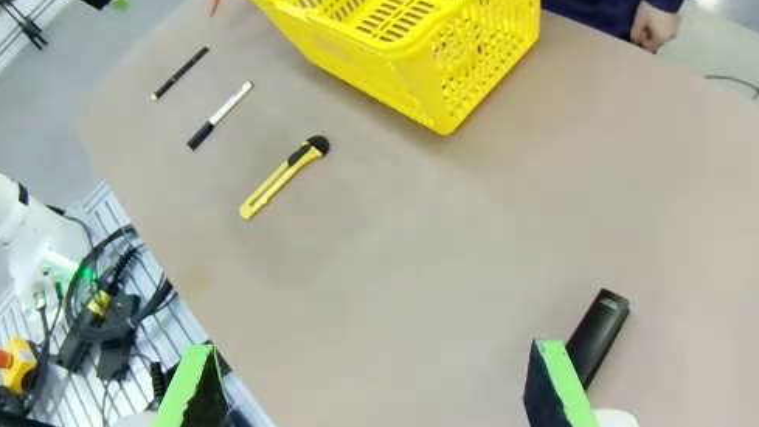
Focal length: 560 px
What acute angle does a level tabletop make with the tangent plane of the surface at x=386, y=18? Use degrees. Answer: 2 degrees
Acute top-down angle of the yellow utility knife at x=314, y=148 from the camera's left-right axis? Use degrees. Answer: 36 degrees
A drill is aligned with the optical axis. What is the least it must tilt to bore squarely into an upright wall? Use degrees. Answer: 54 degrees
